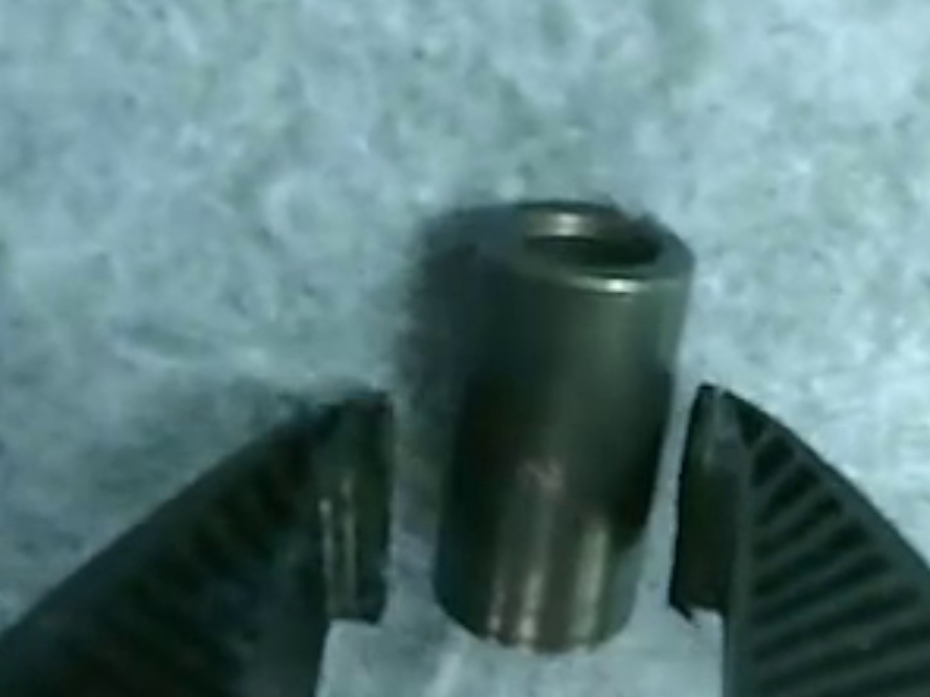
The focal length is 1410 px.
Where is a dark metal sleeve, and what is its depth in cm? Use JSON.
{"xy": [576, 296], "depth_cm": 10.7}
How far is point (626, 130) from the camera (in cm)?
12.1
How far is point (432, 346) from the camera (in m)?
0.127
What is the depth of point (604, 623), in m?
0.120
